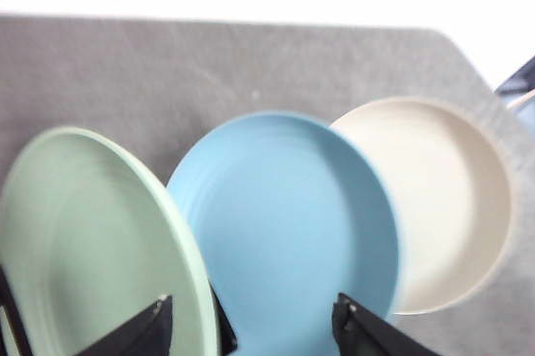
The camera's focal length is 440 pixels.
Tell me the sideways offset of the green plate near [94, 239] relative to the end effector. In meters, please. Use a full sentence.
Seen from the wrist camera, the green plate near [94, 239] is offset from the fingertips by 0.095 m left.
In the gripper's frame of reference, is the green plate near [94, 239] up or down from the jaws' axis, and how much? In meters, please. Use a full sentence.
The up/down move of the end effector in its own frame that lines it up with the green plate near [94, 239] is 0.032 m down.
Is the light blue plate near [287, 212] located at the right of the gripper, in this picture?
Yes
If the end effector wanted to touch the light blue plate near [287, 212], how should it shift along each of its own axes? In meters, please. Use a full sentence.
The hand-frame displacement from the fingertips to the light blue plate near [287, 212] is 0.025 m right, 0.038 m down and 0.197 m forward.
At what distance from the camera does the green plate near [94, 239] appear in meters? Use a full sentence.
The camera sees the green plate near [94, 239] at a depth of 0.264 m.
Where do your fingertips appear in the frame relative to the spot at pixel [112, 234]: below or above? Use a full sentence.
The fingertips appear below the spot at pixel [112, 234] in the frame.
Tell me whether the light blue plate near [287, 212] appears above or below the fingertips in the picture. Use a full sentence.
In the picture, the light blue plate near [287, 212] is above the fingertips.
